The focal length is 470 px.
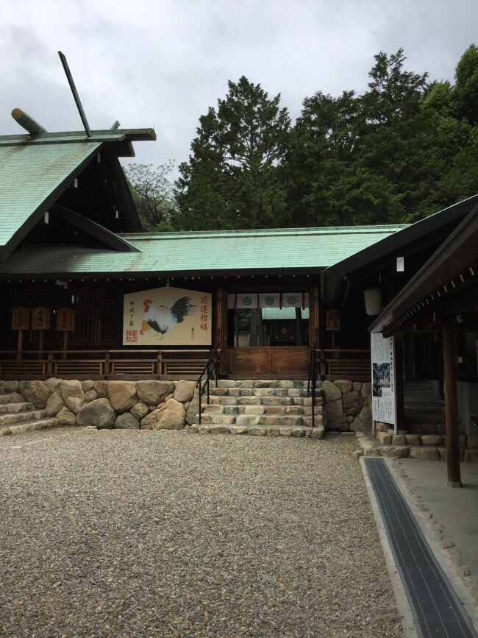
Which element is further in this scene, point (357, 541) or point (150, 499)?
point (150, 499)

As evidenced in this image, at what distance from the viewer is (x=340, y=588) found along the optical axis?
310 centimetres

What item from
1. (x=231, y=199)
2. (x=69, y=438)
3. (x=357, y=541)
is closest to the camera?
(x=357, y=541)

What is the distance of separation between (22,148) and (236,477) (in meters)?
14.4

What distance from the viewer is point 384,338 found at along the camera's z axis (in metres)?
8.48

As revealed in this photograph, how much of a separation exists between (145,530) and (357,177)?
20.9 meters

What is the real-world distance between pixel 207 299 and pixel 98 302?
3057 mm

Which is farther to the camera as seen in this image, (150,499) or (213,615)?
(150,499)

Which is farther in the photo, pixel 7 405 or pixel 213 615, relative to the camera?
pixel 7 405

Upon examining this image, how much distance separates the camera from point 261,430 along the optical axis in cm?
920

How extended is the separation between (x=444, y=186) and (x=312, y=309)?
12.5m

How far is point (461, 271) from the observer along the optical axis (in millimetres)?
3049

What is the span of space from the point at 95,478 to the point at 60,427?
17.7 ft

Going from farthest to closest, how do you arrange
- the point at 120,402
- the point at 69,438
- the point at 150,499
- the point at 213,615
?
1. the point at 120,402
2. the point at 69,438
3. the point at 150,499
4. the point at 213,615

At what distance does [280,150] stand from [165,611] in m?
24.5

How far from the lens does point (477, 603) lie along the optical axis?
9.27ft

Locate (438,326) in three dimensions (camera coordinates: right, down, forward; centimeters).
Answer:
(293, 11, 696)

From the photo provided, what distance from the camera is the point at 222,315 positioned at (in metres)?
11.9

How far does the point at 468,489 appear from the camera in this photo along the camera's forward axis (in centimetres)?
544

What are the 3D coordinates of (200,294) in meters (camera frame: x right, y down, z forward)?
(-1.01, -0.63, 12.38)

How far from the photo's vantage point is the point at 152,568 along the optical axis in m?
3.36

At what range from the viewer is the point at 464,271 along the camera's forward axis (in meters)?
3.07

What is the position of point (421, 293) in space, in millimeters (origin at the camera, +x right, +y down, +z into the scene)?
(1675, -237, 4359)
